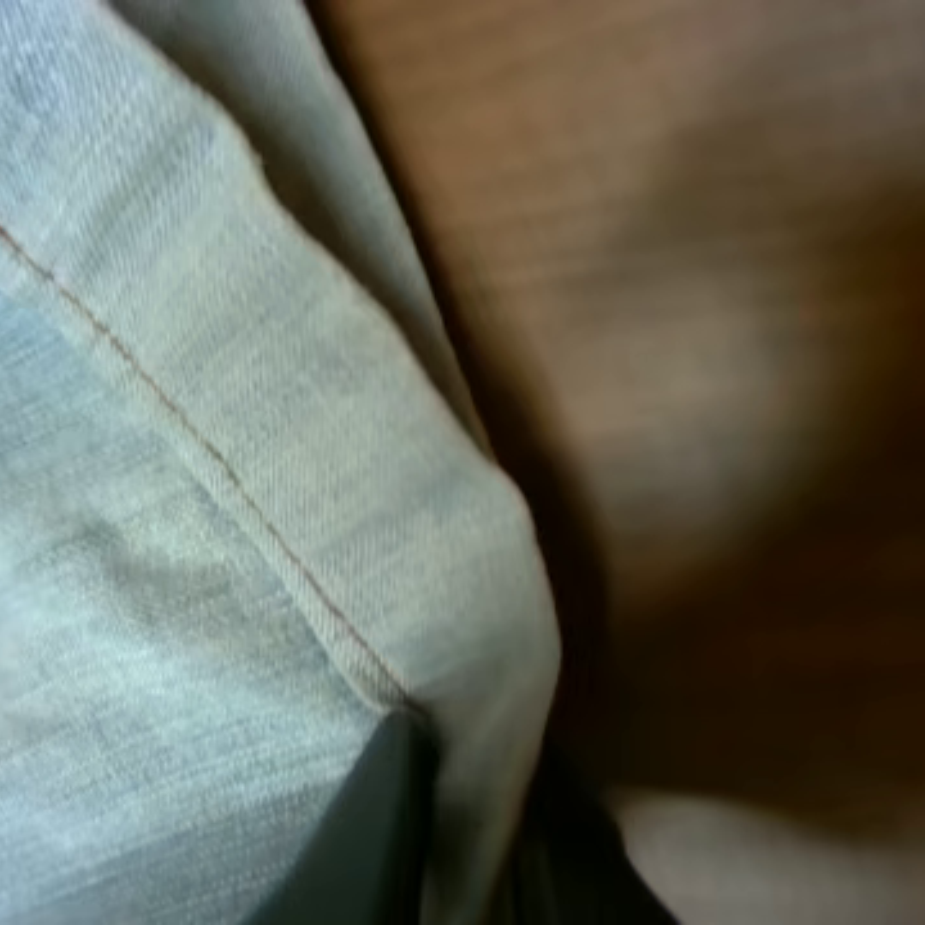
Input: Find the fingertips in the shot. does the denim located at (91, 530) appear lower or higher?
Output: Higher
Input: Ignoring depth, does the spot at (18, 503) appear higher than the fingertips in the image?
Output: Yes
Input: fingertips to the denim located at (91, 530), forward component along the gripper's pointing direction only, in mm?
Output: 27 millimetres
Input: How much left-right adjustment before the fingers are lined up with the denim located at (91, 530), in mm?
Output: Left 51 millimetres
